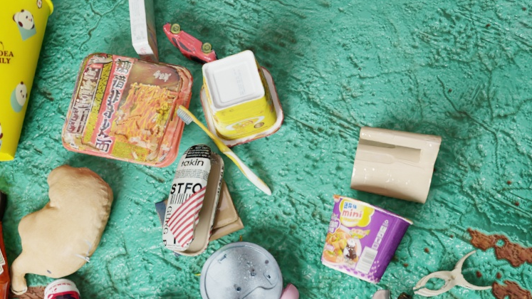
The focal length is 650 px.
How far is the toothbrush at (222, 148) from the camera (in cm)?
97.0
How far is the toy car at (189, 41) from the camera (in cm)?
103.6
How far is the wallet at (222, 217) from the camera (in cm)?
98.5
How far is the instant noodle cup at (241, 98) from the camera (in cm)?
96.3
